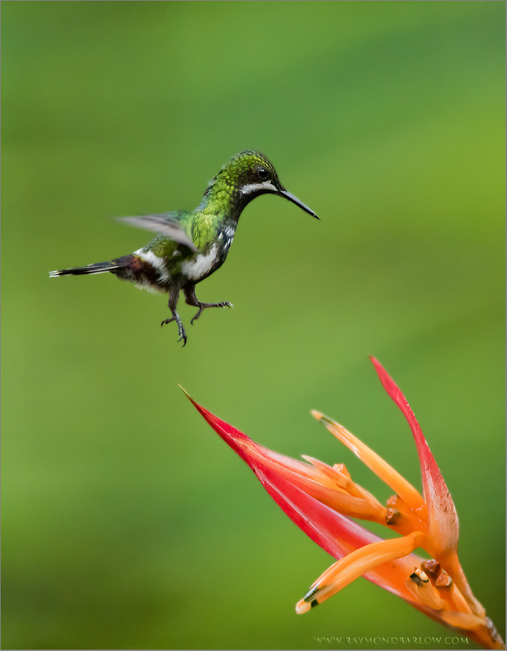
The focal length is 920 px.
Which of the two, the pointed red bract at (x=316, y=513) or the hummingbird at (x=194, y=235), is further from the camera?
the pointed red bract
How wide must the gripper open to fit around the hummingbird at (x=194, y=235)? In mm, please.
About 25 millimeters.
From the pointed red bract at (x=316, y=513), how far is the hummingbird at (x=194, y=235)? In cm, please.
approx 8.5 centimeters
